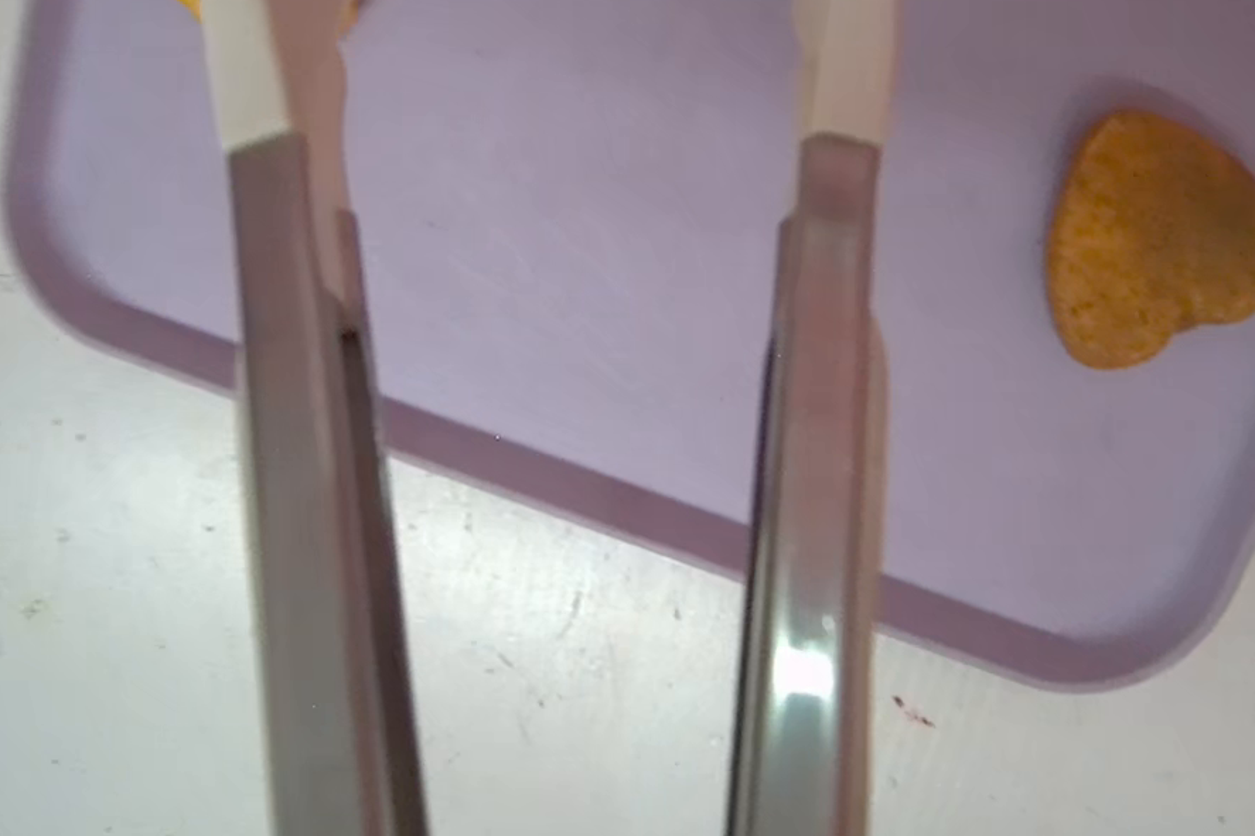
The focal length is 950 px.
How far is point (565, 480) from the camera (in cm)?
24.7
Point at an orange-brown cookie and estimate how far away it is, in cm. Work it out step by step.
Position in the image: (1162, 249)
Opposite edges: (1103, 119), (1190, 325)
Size in pixels = √((1190 − 1103)² + (325 − 119)²) = 224 px
Physical size ≈ 4.8 cm
Depth = focal length × physical size ÷ size in pixels = 950 × 4.8 ÷ 224 = 20.4 cm
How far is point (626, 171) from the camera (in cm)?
23.5
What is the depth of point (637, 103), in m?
0.23
